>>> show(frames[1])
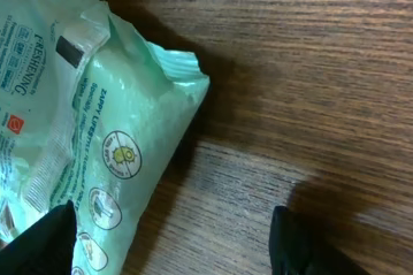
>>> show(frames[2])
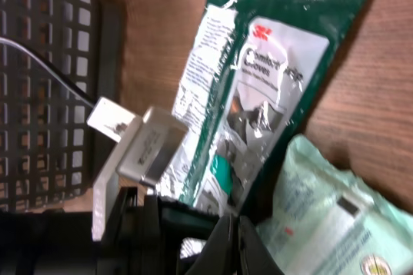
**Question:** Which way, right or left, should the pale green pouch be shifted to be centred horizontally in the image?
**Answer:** Left

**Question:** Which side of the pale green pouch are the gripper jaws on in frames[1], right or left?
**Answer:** Right

